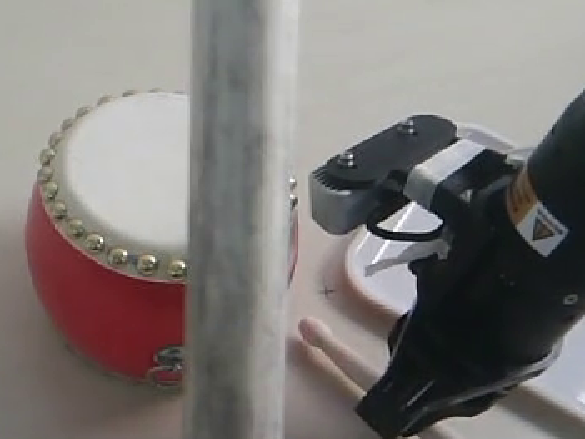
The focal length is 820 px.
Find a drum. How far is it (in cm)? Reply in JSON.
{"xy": [107, 207], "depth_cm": 36.2}
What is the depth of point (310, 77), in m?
0.610
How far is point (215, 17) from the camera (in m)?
0.104
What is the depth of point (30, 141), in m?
0.531
